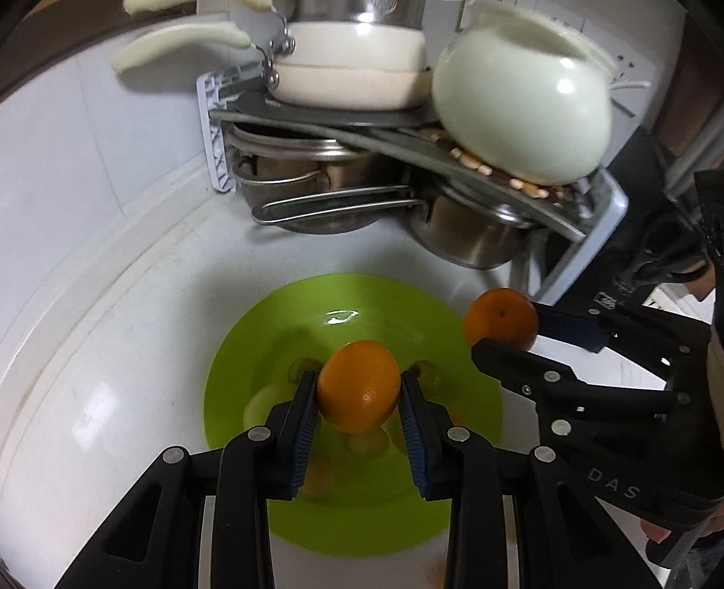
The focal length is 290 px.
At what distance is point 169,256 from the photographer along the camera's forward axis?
0.896 ft

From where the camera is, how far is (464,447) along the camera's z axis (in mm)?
68

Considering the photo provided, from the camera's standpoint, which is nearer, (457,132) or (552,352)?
(457,132)

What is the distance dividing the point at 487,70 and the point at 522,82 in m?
0.024

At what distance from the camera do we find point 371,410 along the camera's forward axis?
9.6cm

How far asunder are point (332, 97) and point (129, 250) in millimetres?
265

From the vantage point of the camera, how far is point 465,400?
0.676ft

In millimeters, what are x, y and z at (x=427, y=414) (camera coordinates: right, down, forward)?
(21, 37, 85)

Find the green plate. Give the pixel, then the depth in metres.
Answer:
(275, 343), 0.220 metres

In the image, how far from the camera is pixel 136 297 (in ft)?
0.774

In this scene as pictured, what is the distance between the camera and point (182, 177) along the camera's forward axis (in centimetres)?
28.6

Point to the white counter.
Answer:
(98, 361)

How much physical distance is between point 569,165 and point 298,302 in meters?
0.240

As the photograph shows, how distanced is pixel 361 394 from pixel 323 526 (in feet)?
0.392

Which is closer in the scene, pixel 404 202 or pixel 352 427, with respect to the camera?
pixel 352 427

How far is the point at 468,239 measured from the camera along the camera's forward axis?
0.281 m

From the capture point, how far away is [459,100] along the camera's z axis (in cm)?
16.4

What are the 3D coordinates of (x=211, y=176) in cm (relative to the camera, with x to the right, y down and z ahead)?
(-18.6, -14.8, 30.9)

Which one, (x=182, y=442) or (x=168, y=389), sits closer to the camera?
(x=182, y=442)
